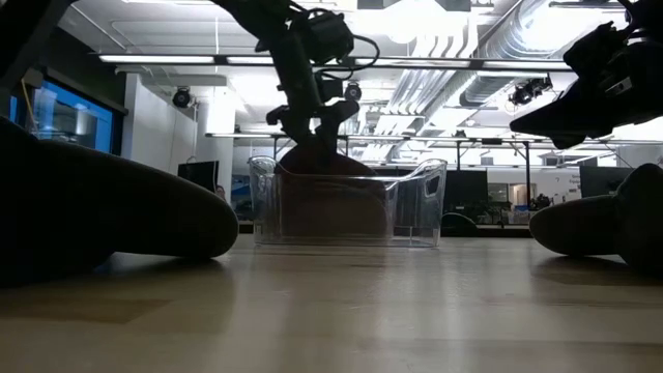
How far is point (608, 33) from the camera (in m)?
0.35
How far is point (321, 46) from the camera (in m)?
0.53
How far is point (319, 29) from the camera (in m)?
0.53
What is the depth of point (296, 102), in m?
0.54
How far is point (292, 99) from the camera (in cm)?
54.6
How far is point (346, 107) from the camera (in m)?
0.51
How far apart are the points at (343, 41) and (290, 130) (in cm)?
16.9
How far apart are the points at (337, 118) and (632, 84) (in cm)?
32.9
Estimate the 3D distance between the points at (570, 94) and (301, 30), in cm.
38.9
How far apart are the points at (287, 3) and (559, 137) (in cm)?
41.0
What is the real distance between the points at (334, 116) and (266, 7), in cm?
18.3
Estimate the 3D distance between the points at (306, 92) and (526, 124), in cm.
31.4
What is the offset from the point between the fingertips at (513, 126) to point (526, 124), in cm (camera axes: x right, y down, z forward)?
1.0, -0.1, -1.0
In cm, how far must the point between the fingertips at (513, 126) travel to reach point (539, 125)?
2.7
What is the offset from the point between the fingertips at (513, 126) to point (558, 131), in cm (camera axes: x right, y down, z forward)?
3.8, 0.9, -2.5
